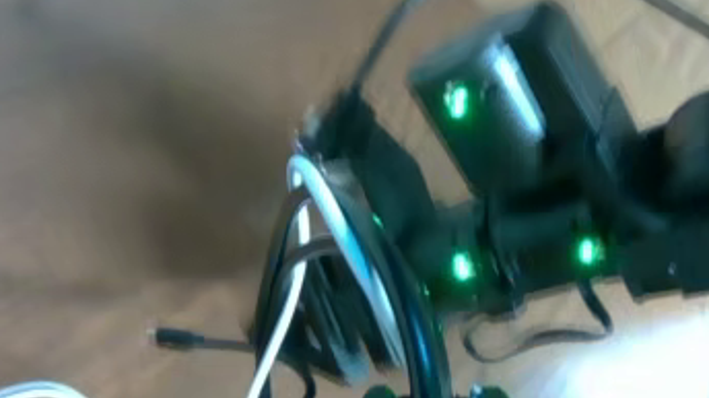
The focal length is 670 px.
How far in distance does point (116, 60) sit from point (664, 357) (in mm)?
643

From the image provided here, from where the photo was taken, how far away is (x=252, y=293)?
501 mm

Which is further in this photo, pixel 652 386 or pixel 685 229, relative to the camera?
pixel 652 386

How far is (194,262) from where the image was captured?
1.607ft

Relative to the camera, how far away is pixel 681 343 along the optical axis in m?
0.771

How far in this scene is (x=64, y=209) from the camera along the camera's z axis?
1.514 ft

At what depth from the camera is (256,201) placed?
1.789 ft

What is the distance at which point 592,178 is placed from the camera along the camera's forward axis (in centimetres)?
25.2

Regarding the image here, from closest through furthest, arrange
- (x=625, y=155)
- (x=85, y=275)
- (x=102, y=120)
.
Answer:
(x=625, y=155)
(x=85, y=275)
(x=102, y=120)

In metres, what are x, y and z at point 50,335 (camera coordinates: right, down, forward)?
(-0.176, 0.080, 0.418)

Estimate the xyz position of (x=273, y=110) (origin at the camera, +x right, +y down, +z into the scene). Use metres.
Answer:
(-0.070, -0.078, 0.605)

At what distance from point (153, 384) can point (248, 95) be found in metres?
0.264

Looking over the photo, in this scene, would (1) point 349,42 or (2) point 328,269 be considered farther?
(1) point 349,42

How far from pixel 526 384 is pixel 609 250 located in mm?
372

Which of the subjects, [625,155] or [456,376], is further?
[456,376]

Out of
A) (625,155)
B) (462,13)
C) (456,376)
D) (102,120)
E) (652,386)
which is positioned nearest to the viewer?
(625,155)

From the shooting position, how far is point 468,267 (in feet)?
0.996

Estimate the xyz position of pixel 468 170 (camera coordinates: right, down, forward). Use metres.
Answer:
(0.047, -0.012, 0.272)

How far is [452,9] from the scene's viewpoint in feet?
2.853

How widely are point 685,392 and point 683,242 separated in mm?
596

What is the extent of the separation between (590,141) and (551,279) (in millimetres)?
70

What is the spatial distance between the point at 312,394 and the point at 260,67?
30.4 centimetres

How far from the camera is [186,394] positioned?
0.440 m
